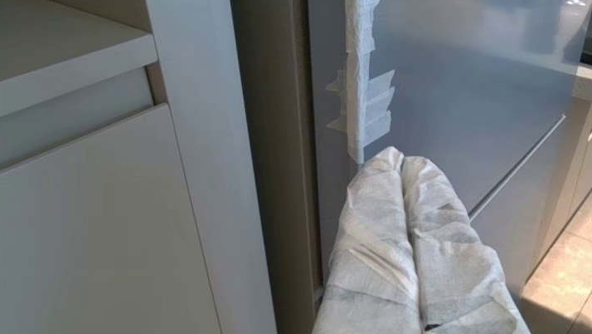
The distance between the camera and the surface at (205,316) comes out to 18.8 inches.
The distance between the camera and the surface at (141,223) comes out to 15.3 inches.
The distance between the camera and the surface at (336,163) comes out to 19.6 inches.
